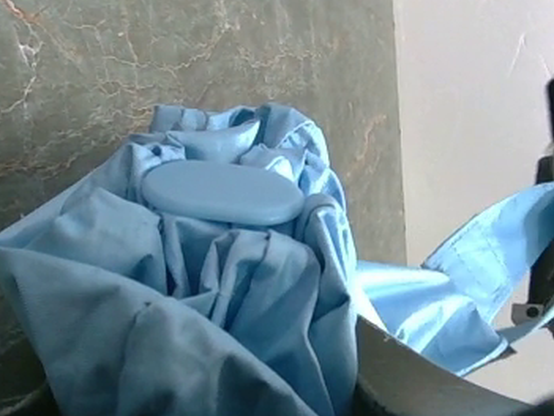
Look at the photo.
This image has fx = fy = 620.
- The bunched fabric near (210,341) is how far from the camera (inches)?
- 3.0 inches
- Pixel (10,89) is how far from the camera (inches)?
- 6.5 inches
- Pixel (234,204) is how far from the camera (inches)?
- 3.7 inches
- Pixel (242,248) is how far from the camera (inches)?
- 3.5 inches
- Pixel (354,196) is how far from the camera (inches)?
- 20.5 inches
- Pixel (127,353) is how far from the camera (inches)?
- 3.0 inches
